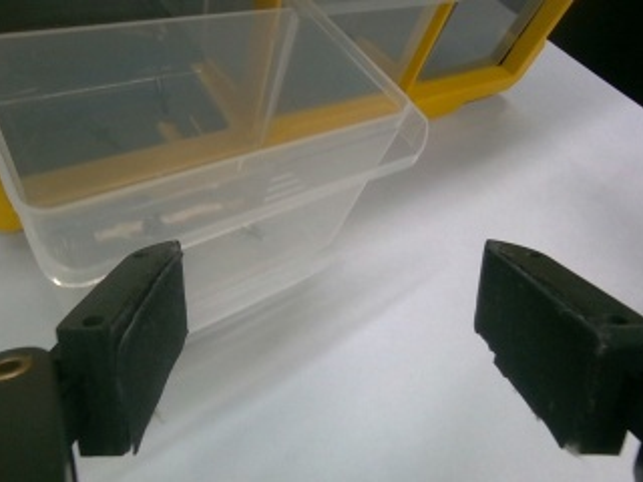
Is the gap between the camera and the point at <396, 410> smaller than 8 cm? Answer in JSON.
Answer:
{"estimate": false}
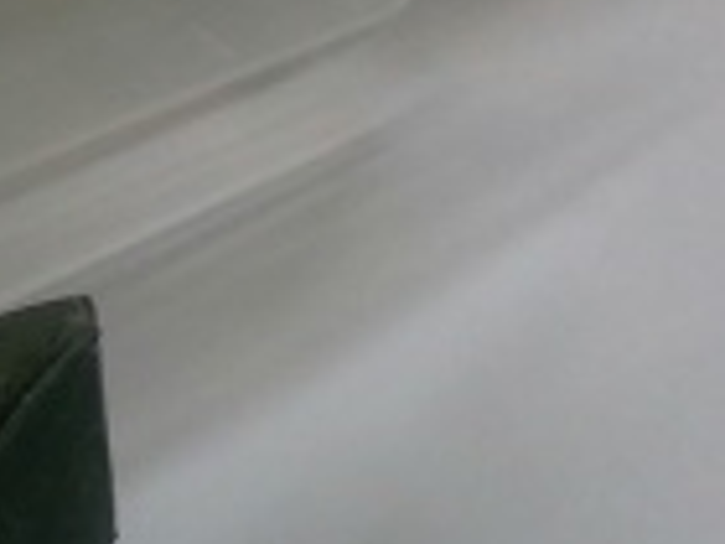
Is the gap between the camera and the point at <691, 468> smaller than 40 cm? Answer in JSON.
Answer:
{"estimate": true}
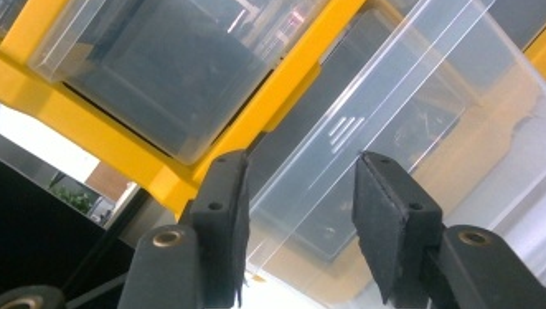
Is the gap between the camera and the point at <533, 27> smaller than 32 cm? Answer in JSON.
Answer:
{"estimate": true}
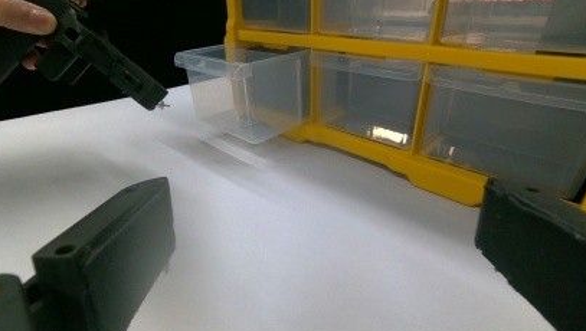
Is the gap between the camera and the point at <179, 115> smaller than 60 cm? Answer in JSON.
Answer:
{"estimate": true}
